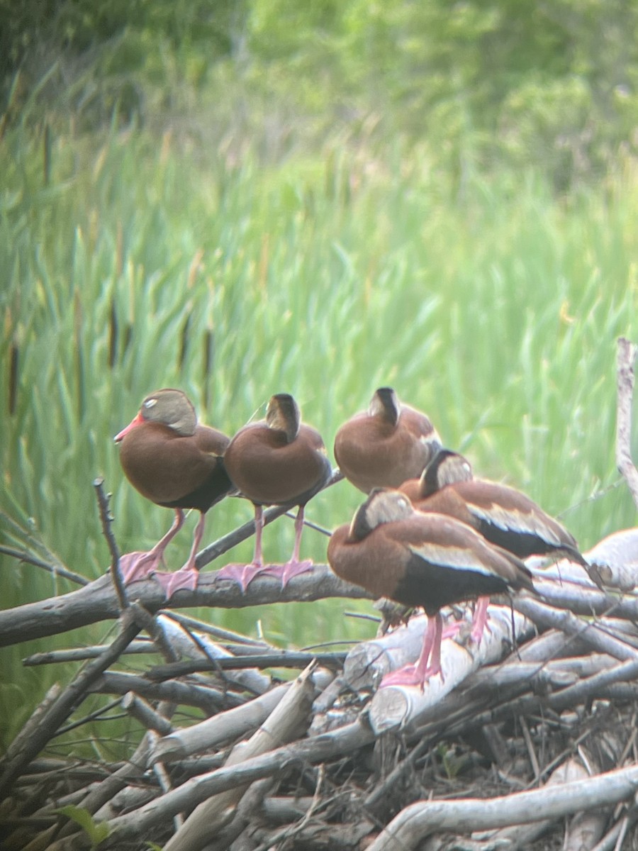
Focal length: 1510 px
<question>Edge to edge, how wide is the duck with orange bill seen at (173, 476)?</question>
<answer>16 cm</answer>
<question>will need to grip the thin twig seen at (247, 662), how wide is it</question>
<answer>2 cm</answer>
<question>From the image, estimate how long the bare branch seen at (110, 541) really is.</question>
<answer>19 cm</answer>
